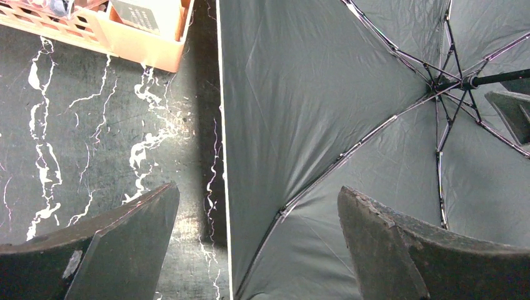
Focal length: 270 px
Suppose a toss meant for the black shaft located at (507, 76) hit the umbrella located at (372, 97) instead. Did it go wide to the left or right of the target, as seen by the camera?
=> Left.
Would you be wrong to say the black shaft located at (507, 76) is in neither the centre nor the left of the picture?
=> No.
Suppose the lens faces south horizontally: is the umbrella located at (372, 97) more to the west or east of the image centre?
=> West.
